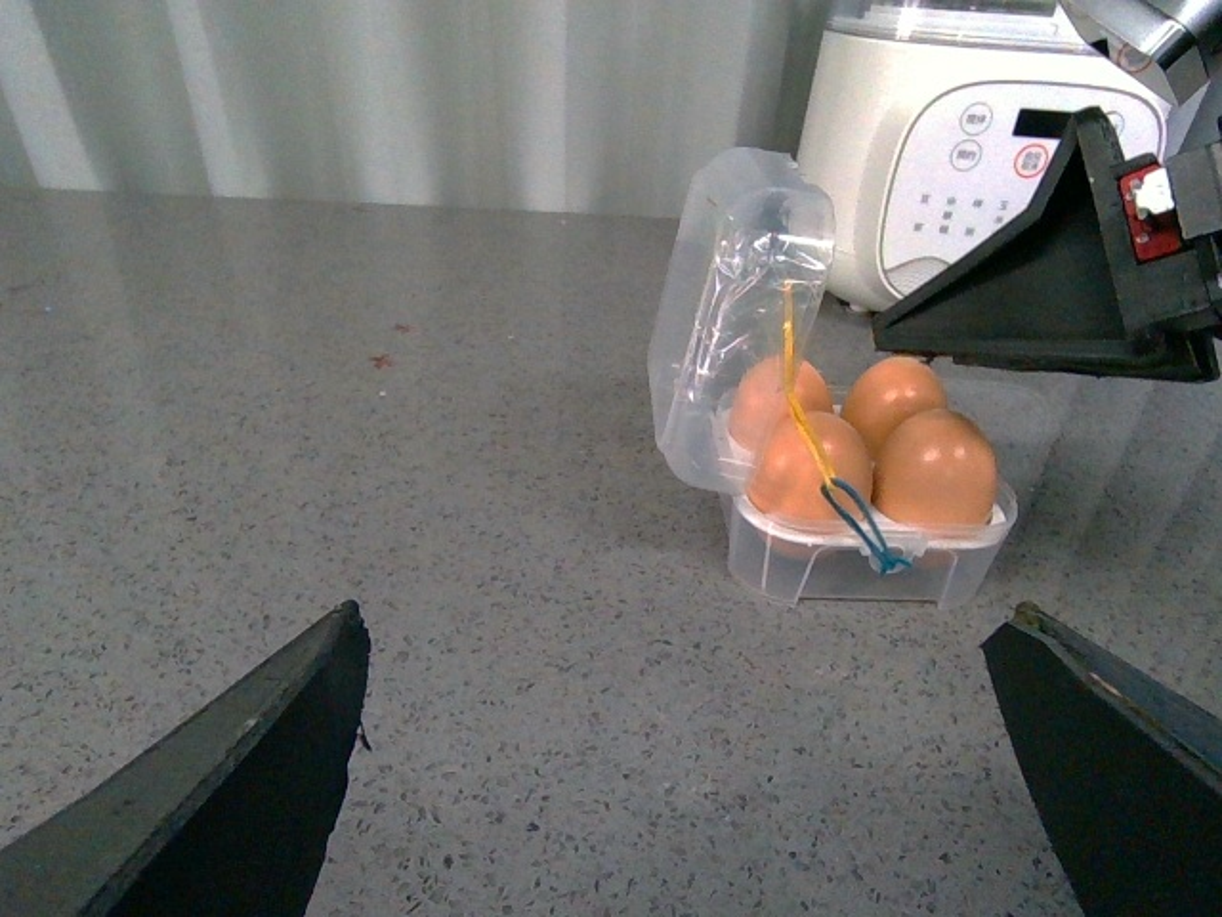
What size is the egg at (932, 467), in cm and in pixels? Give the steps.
True size: about 3.9 cm
Endpoints: (875, 467), (995, 467)
Size in the image = 995 - 875 = 120 px
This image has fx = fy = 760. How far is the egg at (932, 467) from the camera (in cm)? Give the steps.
Distance = focal length * true size / size in the image = 760 * 3.9 / 120 = 24.7 cm
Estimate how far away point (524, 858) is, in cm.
18.9
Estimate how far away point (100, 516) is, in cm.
29.5
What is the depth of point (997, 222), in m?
0.454
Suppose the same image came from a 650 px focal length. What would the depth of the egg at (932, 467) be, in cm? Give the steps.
Distance = focal length * true size / size in the image = 650 * 3.9 / 120 = 21.1 cm
